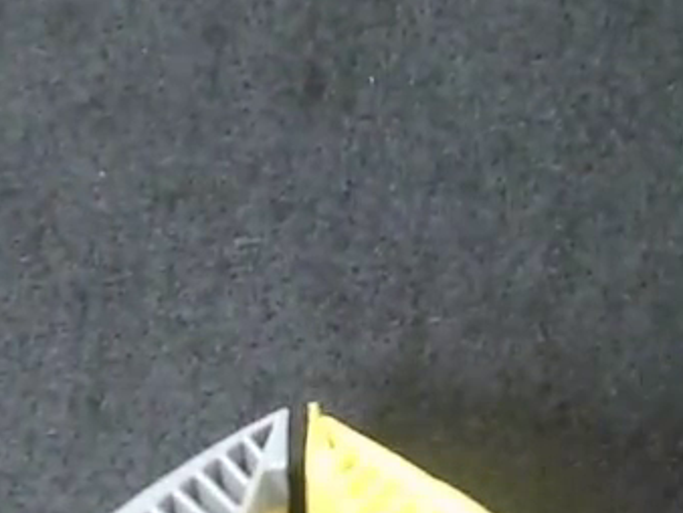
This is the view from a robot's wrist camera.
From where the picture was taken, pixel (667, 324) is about 13cm away.
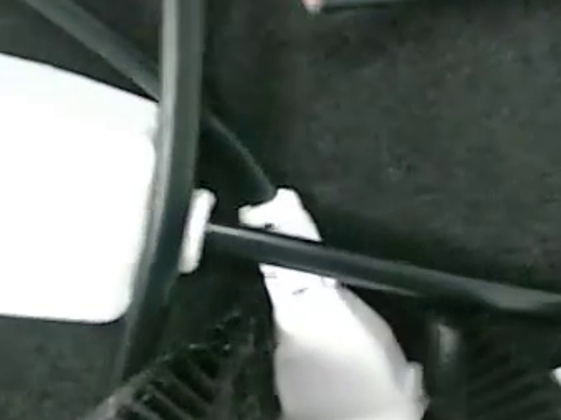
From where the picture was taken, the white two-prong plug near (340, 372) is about 12cm away.
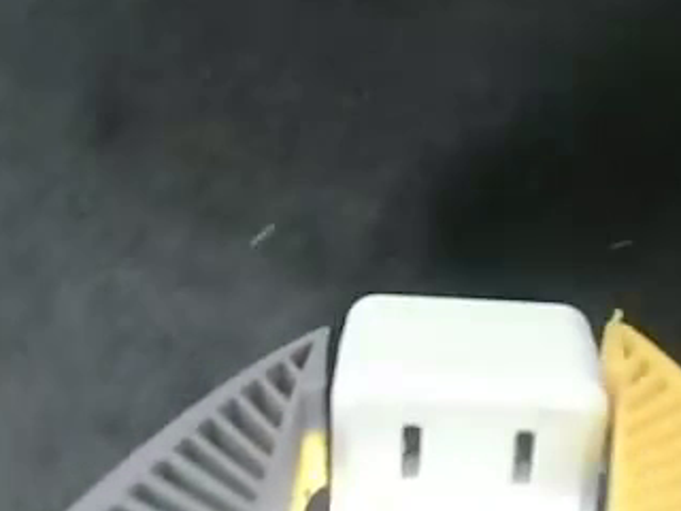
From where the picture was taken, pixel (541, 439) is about 11cm away.
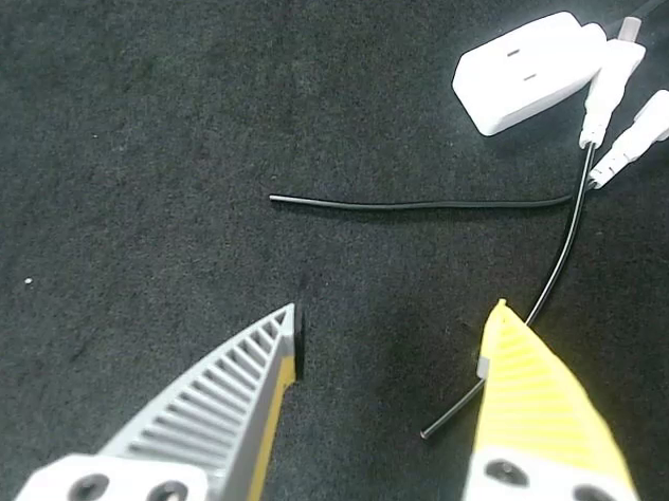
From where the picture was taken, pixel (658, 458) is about 17cm away.
